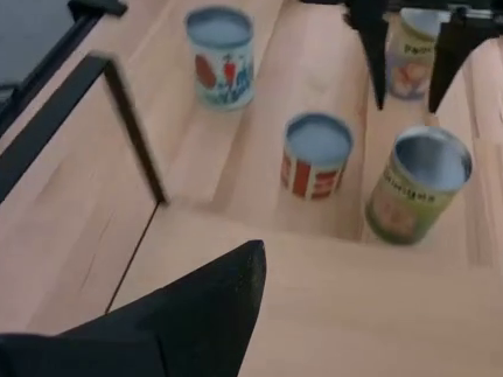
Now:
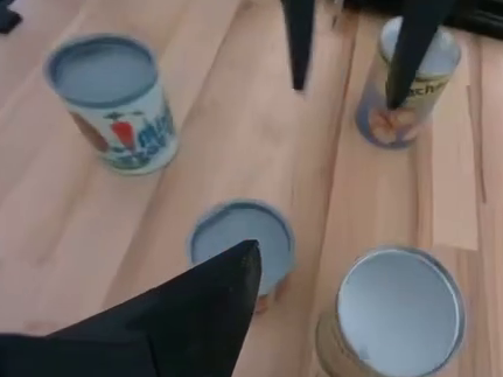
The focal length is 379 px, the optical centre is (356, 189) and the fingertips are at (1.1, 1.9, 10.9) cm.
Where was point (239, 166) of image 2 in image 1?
[298, 108]
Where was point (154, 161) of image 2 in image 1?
[240, 100]
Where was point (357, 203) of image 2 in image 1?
[386, 135]
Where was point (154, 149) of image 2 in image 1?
[242, 90]
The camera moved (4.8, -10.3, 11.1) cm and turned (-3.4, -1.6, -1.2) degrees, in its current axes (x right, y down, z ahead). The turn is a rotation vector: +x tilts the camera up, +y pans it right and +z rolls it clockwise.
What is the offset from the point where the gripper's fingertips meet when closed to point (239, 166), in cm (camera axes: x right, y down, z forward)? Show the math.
Match in image 1: (298, 108)
Lens distortion: small
Without the rotation = (298, 108) rotated by (3.4, 1.6, 1.2) degrees = (310, 83)
Disparity in y = 83 − 166 = -83 px
Pixels from centre = 83 − 189 = -106 px
Depth = (focal length × move down − pixels from centre × move ahead) / disparity = (379 × (-10.3) − (-106) × 11.1) / (-83) = (-3903.7 − (-1176.6)) / (-83) = -2727.1 / (-83) = 32.9 cm
Right of the camera = (x − centre x) × depth / focal length = (239 − 356) × 32.9 / 379 = -10.2 cm
Down from the camera = (y − centre y) × depth / focal length = (166 − 189) × 32.9 / 379 = -2.0 cm
Offset = (right, down, depth) − fingertips = (-10.2, -2.0, 32.9) − (1.1, 1.9, 10.9) = (-11.3, -3.9, 22.0) cm
Would closing now pinch that exact spot? no
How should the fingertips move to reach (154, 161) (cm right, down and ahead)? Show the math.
Match in image 1: (240, 100)
Lens distortion: small
Without the rotation = (240, 100) rotated by (3.4, 1.6, 1.2) degrees = (252, 74)
Disparity in x = 252 − 154 = 98 px
Pixels from centre = 252 − 356 = -104 px
Depth = (focal length × move right − pixels from centre × move ahead) / disparity = (379 × 4.8 − (-104) × 11.1) / 98 = (1819.2 − (-1154.4)) / 98 = 2973.6 / 98 = 30.3 cm
Right of the camera ≈ -16.3 cm
Down from the camera ≈ -2.3 cm
Offset = (right, down, depth) − fingertips = (-16.3, -2.3, 30.3) − (1.1, 1.9, 10.9) = (-17.4, -4.2, 19.4) cm
Would closing now pinch that exact spot? no
